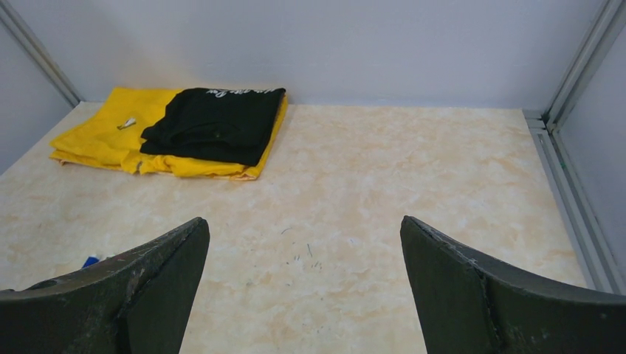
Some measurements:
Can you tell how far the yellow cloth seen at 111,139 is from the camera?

~70.7 centimeters.

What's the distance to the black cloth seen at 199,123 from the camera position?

~67.1 centimeters.

